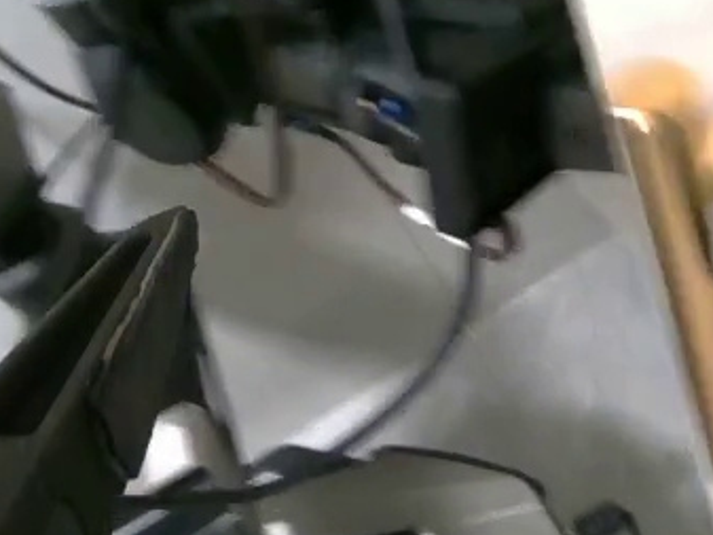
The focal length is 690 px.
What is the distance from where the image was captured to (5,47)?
1.890 feet

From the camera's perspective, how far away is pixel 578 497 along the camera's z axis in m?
0.749

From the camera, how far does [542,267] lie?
0.890m

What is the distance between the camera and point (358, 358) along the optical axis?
925 mm

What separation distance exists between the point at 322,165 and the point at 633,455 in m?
0.460

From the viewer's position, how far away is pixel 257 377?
35.54 inches

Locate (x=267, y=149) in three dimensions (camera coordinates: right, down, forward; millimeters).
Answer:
(-87, -118, 693)

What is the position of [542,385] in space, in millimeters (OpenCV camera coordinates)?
(230, 146, 838)

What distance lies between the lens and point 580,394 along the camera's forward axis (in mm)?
805

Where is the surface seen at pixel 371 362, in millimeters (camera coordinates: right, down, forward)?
(22, 128, 939)

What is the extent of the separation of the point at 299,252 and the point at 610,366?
390mm

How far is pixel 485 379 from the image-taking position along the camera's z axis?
0.886 m

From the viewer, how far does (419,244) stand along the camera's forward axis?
81.8 centimetres

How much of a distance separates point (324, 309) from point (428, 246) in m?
0.149

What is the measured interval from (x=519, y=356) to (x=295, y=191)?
0.368 m

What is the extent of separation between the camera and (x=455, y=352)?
3.051 ft
